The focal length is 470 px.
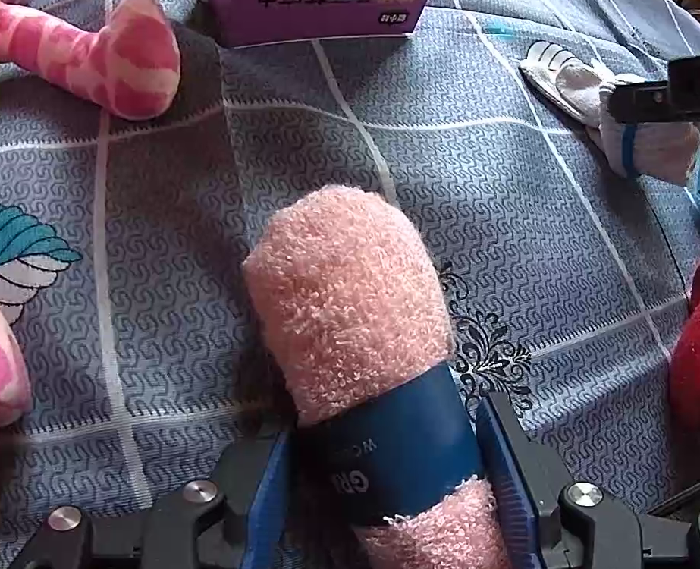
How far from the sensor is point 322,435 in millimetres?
96

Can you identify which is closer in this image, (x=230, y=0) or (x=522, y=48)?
(x=230, y=0)

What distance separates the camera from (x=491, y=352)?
0.479 feet

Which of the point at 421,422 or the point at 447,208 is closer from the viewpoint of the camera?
the point at 421,422

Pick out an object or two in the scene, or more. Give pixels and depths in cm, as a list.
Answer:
- checked cloth (543, 208): 18.4 cm
- pink towel roll (368, 359): 9.6 cm

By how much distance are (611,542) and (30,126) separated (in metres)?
0.22

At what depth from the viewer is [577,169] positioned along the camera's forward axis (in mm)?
206

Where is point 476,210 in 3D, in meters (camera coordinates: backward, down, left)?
(-0.171, -0.028, -0.048)

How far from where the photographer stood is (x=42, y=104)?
15.1 cm

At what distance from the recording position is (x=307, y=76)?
0.626 ft

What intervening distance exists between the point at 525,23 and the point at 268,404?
293 mm

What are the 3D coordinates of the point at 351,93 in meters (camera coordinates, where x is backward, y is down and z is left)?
(-0.192, -0.083, 0.000)

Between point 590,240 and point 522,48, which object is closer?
point 590,240

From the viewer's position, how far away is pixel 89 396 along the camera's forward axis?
10.9cm

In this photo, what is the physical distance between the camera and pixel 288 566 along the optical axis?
4.01 inches

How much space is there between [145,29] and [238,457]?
0.14 m

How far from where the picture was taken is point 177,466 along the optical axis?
10.7 cm

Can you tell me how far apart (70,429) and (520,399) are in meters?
0.13
